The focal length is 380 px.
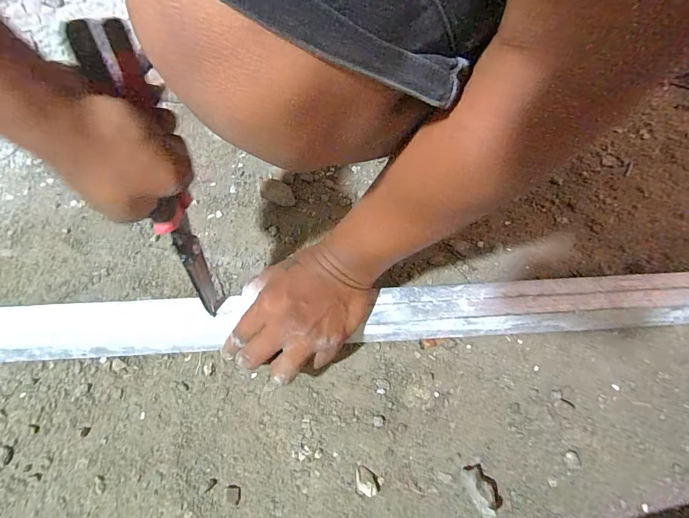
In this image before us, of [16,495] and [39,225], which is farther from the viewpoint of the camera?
[39,225]

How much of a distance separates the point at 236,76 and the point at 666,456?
0.40 metres

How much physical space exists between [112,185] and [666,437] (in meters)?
0.44

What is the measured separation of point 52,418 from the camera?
1.071 ft

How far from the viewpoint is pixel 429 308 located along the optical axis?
0.34m

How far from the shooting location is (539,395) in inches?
13.07

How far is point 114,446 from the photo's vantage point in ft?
1.03

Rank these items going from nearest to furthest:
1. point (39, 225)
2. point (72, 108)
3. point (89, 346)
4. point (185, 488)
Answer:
1. point (72, 108)
2. point (185, 488)
3. point (89, 346)
4. point (39, 225)

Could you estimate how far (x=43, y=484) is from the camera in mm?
300

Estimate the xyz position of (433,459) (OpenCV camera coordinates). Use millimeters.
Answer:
(71, 158, 305)

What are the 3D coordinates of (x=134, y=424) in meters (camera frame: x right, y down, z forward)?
(-0.176, 0.138, 0.323)

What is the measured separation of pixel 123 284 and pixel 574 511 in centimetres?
44.3

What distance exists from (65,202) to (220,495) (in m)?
0.39

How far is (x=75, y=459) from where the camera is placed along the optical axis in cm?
30.9

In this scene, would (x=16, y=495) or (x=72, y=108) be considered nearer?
(x=72, y=108)

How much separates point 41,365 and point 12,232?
18.2 centimetres

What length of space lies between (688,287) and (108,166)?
0.47 m

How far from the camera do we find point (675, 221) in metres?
0.45

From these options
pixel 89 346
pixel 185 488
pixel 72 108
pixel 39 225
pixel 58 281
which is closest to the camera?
pixel 72 108

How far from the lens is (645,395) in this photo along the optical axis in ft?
1.10

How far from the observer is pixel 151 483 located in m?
0.30

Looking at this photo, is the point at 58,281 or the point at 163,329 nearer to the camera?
the point at 163,329

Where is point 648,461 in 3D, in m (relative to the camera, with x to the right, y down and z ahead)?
(0.239, 0.159, 0.303)
